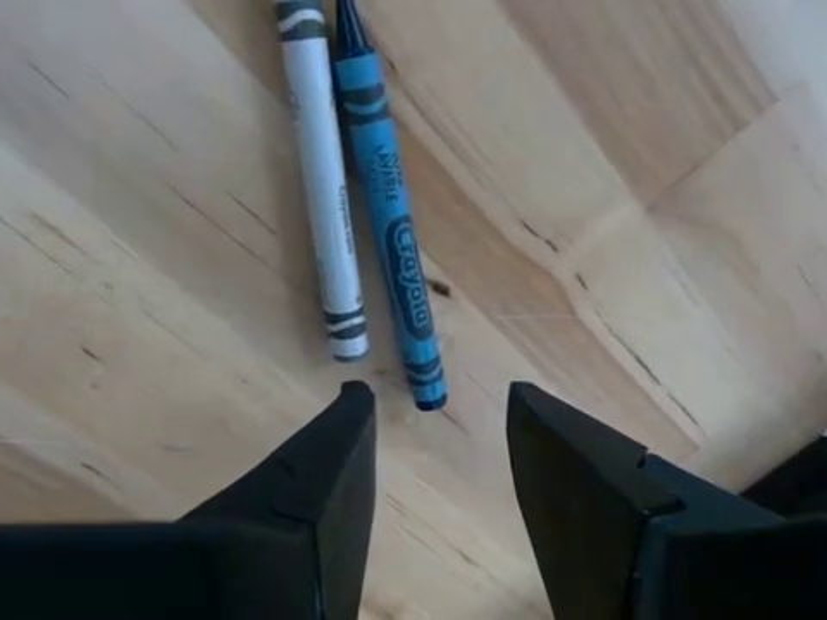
Question: Moving forward 40 millimeters along where it's aimed, does the hand stay short of the white crayon near (295, 26)? Write 1 for yes and 0 for no.
Answer: 0

Question: The gripper must shift which way to line up with the blue crayon near (360, 85), left or right? Tell me briefly.
Answer: It's left for the blue crayon near (360, 85).

Question: How far does the TCP still need to travel forward to reach the level of the blue crayon near (360, 85) (mm)? Tell me briefly.
Answer: 17 millimeters more.

Question: The white crayon near (295, 26) — left of the gripper or not? Write 1 for yes and 0 for no.
Answer: 1

